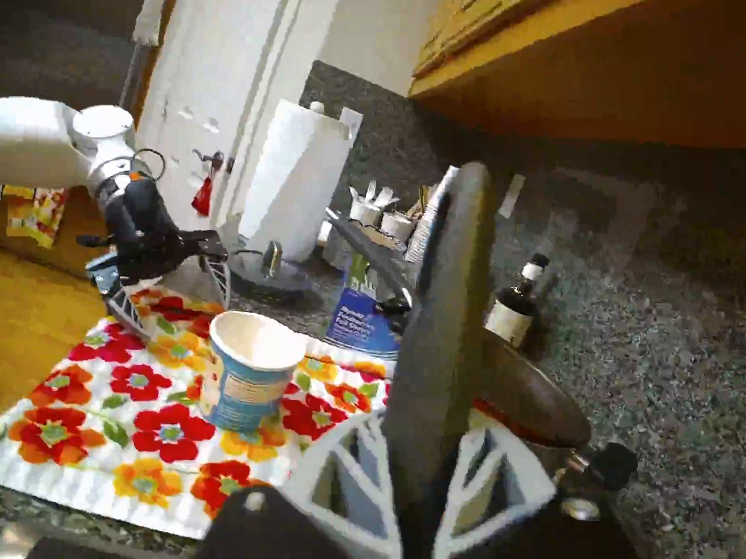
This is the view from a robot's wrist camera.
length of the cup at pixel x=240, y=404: 11.4 cm
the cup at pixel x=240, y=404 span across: 6.8 cm
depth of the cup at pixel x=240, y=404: 38.8 cm
